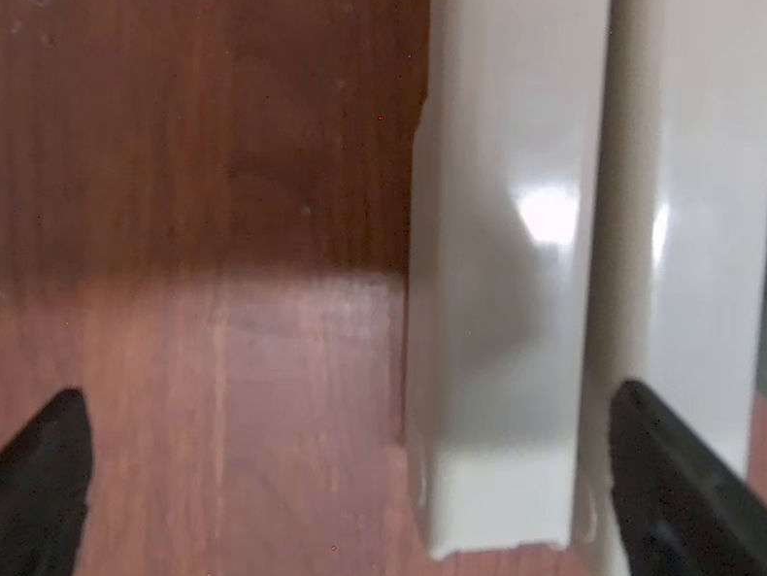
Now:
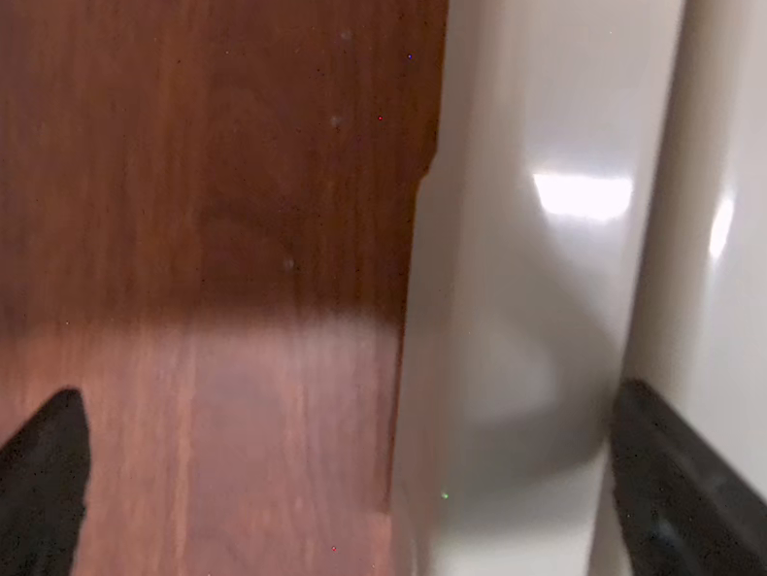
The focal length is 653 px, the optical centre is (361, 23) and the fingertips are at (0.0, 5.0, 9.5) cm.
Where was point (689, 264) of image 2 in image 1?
[638, 217]
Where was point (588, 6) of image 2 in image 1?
out of view
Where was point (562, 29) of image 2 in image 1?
out of view
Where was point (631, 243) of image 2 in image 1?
[585, 196]
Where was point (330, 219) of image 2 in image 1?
[341, 170]
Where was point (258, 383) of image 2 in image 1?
[284, 320]
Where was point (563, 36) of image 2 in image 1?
out of view
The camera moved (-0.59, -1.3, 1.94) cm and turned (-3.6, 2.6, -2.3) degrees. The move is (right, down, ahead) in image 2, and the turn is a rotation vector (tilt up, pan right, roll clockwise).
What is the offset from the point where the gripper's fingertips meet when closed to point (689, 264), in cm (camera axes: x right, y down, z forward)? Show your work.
Match in image 1: (638, 217)
Lens distortion: small
Without the rotation = (638, 217) rotated by (3.6, -2.6, 2.3) degrees = (593, 180)
Parallax in x = 593 - 689 = -96 px
Pixels from centre = 593 - 361 = 232 px
Depth = (focal length * move right - pixels from centre * move ahead) / parallax = (653 * (-0.59) - 232 * 1.94) / (-96) = (-385.27 - 450.08) / (-96) = -835.35 / (-96) = 8.7 cm
Right of the camera: about 4.4 cm
Down from the camera: about 3.0 cm
From the fingertips = (right, down, depth) - fingertips = (4.4, 3.0, 8.7) - (0.0, 5.0, 9.5) = (4.4, -2.0, -0.8) cm
Would closing now pinch that exact spot? no
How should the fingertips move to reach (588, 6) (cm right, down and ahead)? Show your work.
Match in image 1: out of view, so can't triangulate
Estimated depth: about 8.0 cm
Right of the camera = (x - centre x) * depth / focal length = (588 - 361) * 8.0 / 653 = 2.8 cm
Down from the camera = (y - centre y) * depth / focal length = (6 - 23) * 8.0 / 653 = -0.2 cm
From the fingertips = (right, down, depth) - fingertips = (2.8, -0.2, 8.0) - (0.0, 5.0, 9.5) = (2.8, -5.2, -1.5) cm
Would closing now pinch that exact spot? no
